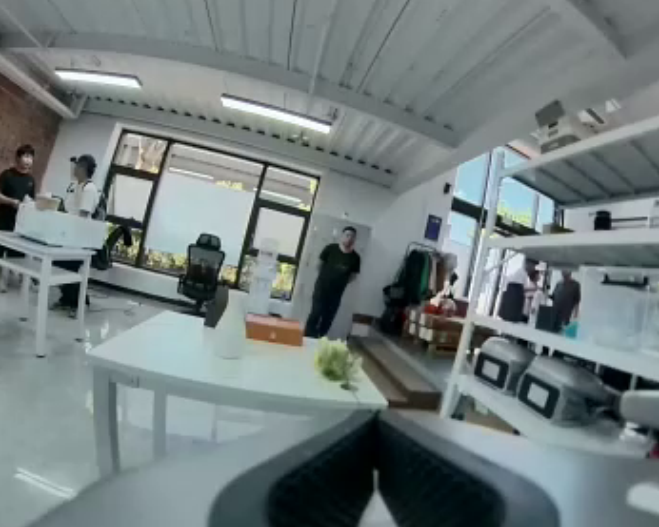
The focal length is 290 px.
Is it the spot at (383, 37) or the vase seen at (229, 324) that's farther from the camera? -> The spot at (383, 37)
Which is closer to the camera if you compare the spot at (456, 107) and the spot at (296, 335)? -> The spot at (296, 335)
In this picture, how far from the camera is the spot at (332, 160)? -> 4.47 m
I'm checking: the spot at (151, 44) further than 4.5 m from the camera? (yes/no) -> No
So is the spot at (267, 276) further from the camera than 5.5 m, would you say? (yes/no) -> No
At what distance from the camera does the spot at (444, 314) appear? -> 3.86 m
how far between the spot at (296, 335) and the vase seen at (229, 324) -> 0.34 m
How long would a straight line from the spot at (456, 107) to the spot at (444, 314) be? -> 2.73 m
